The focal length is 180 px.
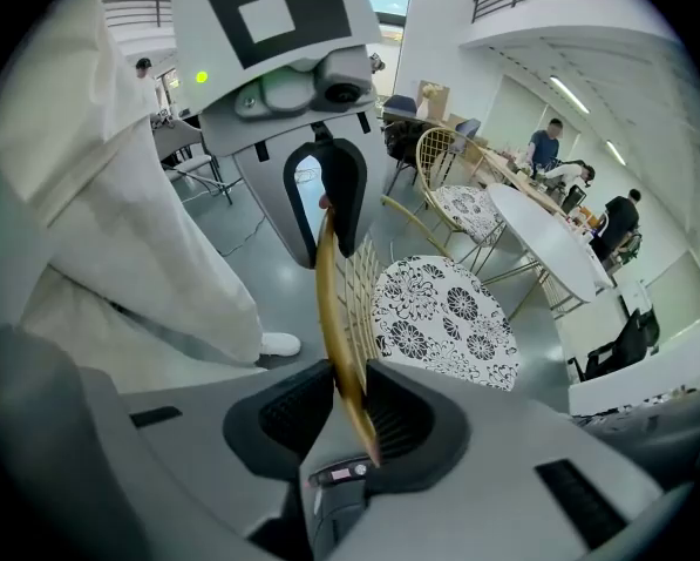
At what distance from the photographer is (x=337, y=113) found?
3.26 inches

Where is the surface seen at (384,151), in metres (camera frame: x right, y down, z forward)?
(0.025, -0.095, 0.112)

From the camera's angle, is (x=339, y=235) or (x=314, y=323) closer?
(x=339, y=235)

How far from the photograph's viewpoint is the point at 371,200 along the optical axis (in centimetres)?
13.2

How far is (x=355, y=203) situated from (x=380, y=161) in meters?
0.04

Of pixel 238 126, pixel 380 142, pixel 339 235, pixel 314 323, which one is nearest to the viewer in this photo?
pixel 238 126

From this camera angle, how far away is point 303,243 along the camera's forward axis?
0.412ft

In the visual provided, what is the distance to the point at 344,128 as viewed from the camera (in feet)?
0.30

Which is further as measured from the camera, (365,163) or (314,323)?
(314,323)

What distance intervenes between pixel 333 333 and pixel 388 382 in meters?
0.05

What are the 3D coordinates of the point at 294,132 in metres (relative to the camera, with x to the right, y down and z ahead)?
(-0.032, -0.086, 0.082)

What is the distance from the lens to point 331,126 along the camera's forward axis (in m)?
0.09

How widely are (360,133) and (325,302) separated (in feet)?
0.39

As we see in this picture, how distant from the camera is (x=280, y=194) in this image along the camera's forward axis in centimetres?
9.9

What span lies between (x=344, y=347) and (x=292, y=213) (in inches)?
3.74

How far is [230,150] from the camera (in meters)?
0.07

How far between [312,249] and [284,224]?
0.03m

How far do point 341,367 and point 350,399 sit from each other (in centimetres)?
2.2

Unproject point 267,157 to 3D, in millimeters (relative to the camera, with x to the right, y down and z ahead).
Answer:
(-48, -71, 85)

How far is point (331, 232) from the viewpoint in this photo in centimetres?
14.3

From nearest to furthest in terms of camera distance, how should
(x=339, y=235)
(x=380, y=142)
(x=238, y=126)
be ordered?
1. (x=238, y=126)
2. (x=380, y=142)
3. (x=339, y=235)

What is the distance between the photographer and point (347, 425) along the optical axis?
0.68m

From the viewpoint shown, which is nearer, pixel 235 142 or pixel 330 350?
pixel 235 142
